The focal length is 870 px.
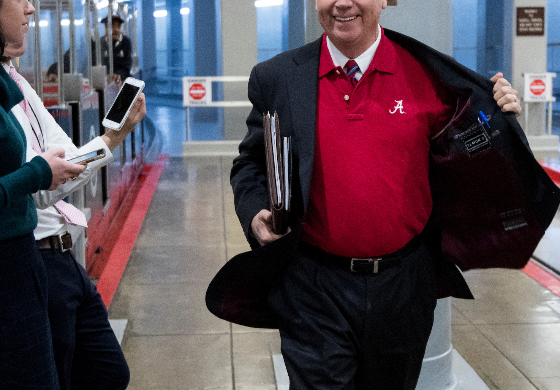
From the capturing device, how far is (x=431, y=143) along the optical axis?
8.28ft

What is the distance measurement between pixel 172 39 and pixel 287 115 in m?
39.5

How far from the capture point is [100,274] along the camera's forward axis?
677 cm

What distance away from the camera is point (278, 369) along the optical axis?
4535 millimetres

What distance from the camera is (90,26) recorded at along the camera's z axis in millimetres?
9198

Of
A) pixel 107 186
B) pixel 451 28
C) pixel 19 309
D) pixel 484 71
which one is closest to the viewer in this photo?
pixel 19 309

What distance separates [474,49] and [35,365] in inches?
1256

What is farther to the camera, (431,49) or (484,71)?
(484,71)

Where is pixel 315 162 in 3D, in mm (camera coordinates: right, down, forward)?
(98, -90, 2427)

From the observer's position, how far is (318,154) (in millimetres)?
2424

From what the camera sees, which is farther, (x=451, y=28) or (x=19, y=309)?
(x=451, y=28)

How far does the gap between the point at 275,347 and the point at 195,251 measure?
8.78ft

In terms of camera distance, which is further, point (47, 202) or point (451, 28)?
point (451, 28)

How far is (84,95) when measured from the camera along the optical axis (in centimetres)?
780

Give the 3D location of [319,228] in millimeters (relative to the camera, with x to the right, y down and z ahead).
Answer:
(109, 92, 2421)

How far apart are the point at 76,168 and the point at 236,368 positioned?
2.49 m

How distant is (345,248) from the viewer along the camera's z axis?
2.38 m

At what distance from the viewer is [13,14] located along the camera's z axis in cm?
231

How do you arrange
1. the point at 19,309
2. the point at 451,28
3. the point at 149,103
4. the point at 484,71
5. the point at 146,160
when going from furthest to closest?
the point at 149,103, the point at 484,71, the point at 146,160, the point at 451,28, the point at 19,309

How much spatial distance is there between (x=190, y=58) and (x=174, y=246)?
1824cm

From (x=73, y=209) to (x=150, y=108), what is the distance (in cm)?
2604

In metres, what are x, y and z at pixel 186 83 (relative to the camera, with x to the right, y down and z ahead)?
(-1.59, -1.91, 15.03)

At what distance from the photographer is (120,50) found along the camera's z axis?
12738 millimetres
